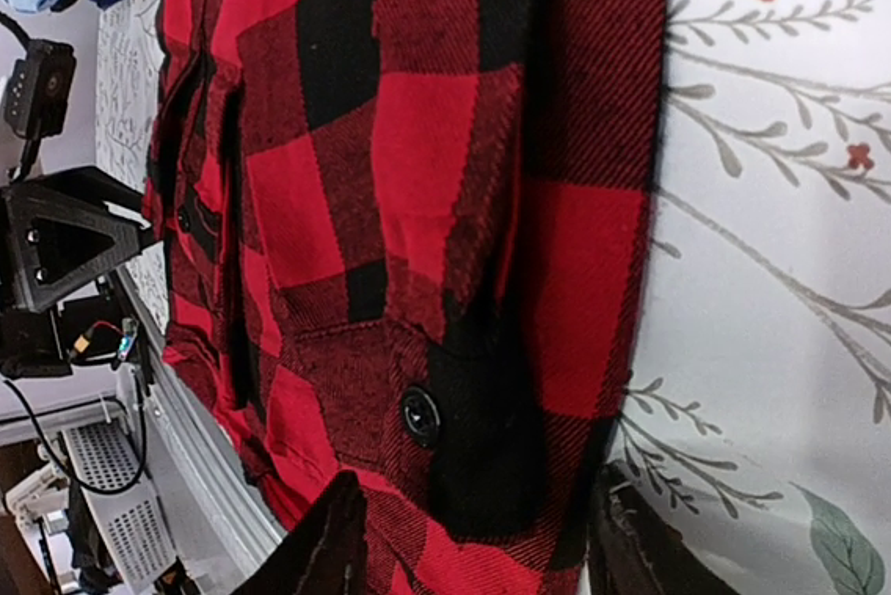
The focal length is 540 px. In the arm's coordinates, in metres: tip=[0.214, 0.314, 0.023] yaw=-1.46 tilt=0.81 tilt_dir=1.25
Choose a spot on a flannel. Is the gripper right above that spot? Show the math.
Flannel: at (399, 167)
Where the gripper would land: (477, 492)
Error right in the image ≈ -0.014 m
Error up in the image ≈ 0.061 m
Image right, in the arm's axes = (cos(yaw), sin(yaw)) = (cos(-1.46), sin(-1.46)) = (0.111, -0.994)
Image up, in the arm's axes = (-sin(yaw), cos(yaw)) = (0.994, 0.111)
Move = error right * image right + error up * image up = -0.014 * (0.111, -0.994) + 0.061 * (0.994, 0.111) = (0.059, 0.021) m
New position = tip + move = (0.214, 0.314) + (0.059, 0.021) = (0.273, 0.335) m
Length of the move = sqrt(0.059^2 + 0.021^2) = 0.063 m
Lined up (within 0.02 m)? 0.063 >= 0.02, so no
